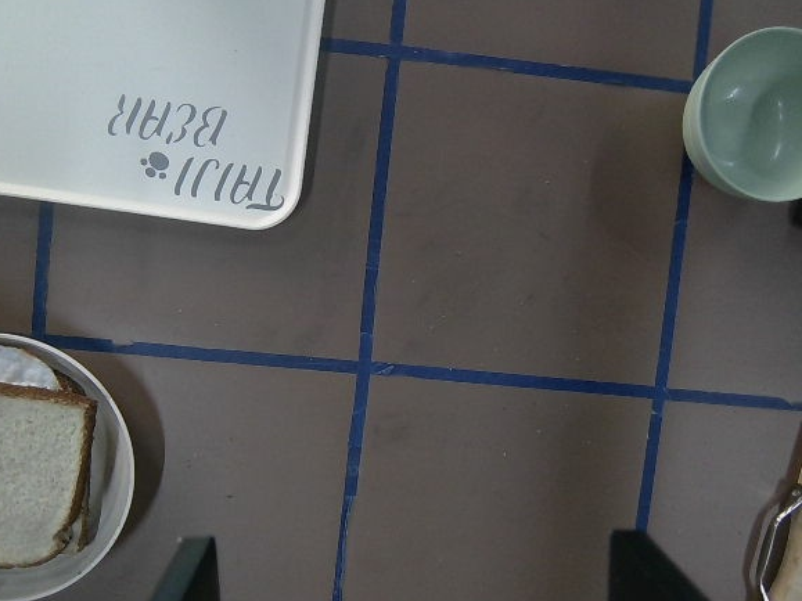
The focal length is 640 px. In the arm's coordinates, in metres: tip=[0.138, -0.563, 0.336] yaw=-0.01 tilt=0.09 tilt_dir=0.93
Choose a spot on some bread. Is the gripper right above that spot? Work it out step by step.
Bread: pixel (9, 446)
Where the gripper would land: (355, 383)
Offset right in the picture: about -0.246 m
Offset up in the picture: about -0.032 m
Picture right, in the arm's axes = (cos(yaw), sin(yaw)) = (cos(-0.01), sin(-0.01)) = (1.000, -0.010)
Picture up, in the arm's axes = (-sin(yaw), cos(yaw)) = (0.010, 1.000)
Move = offset right * picture right + offset up * picture up = -0.246 * (1.000, -0.010) + (-0.032) * (0.010, 1.000) = (-0.246, -0.030) m
New position = tip + move = (0.138, -0.563) + (-0.246, -0.030) = (-0.108, -0.593) m
Length of the move = sqrt((-0.246)^2 + (-0.030)^2) = 0.248 m
Lined up (within 0.02 m)? 0.248 >= 0.02, so no
